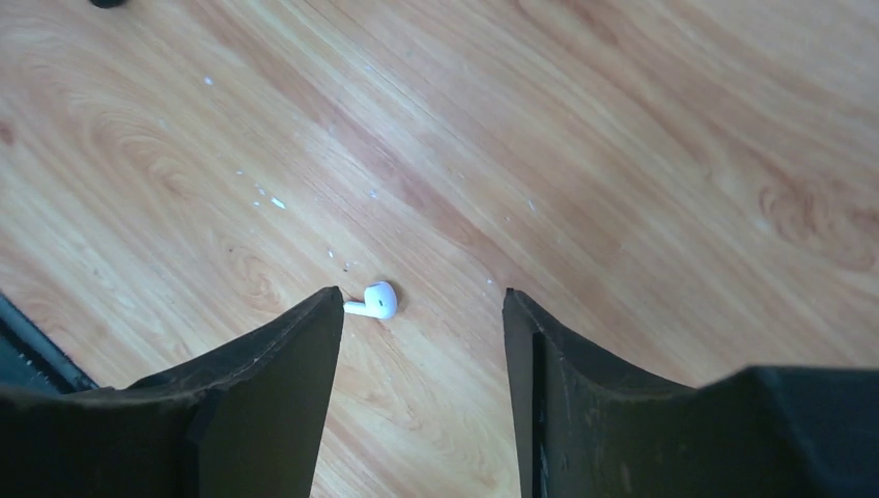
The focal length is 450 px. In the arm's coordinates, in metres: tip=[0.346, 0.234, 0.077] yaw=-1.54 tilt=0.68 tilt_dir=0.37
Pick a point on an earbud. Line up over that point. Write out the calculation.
Earbud: at (376, 306)
Going straight down, the gripper lands at: (459, 253)
Offset right in the picture ≈ -0.040 m
Offset up in the picture ≈ -0.028 m
Picture right, in the arm's axes = (cos(yaw), sin(yaw)) = (cos(-1.54), sin(-1.54)) = (0.031, -1.000)
Picture up, in the arm's axes = (-sin(yaw), cos(yaw)) = (1.000, 0.031)
Move = offset right × picture right + offset up × picture up = -0.040 × (0.031, -1.000) + (-0.028) × (1.000, 0.031) = (-0.029, 0.039) m
New position = tip + move = (0.346, 0.234) + (-0.029, 0.039) = (0.317, 0.273) m
Distance to move = √((-0.029)² + 0.039²) = 0.049 m
Lined up to begin with (within 0.02 m)? 0.049 ≥ 0.02, so no
